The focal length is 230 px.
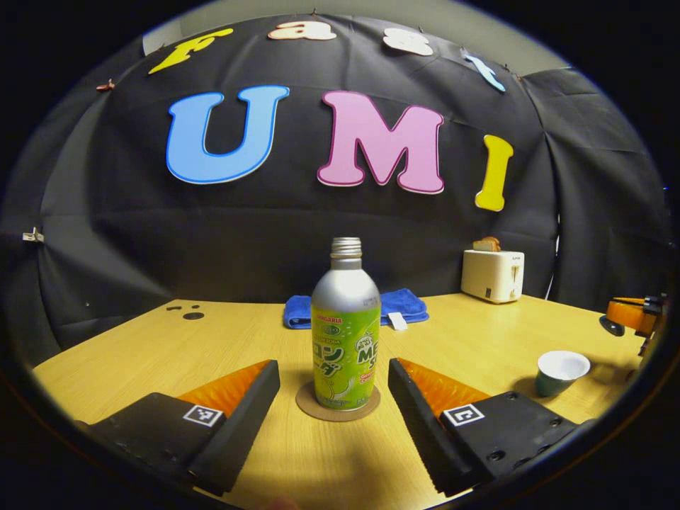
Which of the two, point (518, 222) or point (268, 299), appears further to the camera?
point (518, 222)

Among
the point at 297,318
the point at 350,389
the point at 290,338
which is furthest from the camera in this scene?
the point at 297,318

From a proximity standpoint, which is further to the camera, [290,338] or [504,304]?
[504,304]

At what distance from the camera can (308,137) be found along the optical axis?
1.468 feet

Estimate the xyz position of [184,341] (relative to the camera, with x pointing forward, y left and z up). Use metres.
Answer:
(0.304, 0.272, -0.169)

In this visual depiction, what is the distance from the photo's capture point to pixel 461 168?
0.55 metres

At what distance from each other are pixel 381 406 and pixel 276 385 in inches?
5.26

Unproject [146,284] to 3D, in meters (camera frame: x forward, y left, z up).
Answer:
(0.431, 0.506, -0.083)

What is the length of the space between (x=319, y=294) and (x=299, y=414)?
0.14m

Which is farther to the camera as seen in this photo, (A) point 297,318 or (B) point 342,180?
(B) point 342,180

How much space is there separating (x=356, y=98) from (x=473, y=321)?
2.157 ft

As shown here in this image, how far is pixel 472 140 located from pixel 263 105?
60.5cm

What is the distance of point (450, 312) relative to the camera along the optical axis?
0.51 meters

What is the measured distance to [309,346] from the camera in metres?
0.34

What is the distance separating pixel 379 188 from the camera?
0.52m

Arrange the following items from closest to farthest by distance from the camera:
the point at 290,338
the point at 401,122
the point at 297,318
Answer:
the point at 290,338 → the point at 297,318 → the point at 401,122

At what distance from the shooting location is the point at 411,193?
540mm

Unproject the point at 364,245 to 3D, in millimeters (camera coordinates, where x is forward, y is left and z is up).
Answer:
(557, -59, 27)

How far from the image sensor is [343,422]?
159mm

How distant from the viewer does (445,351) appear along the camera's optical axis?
30.8 centimetres

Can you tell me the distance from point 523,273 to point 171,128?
1.25 m

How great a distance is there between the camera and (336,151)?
467mm

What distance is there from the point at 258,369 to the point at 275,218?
0.41 meters
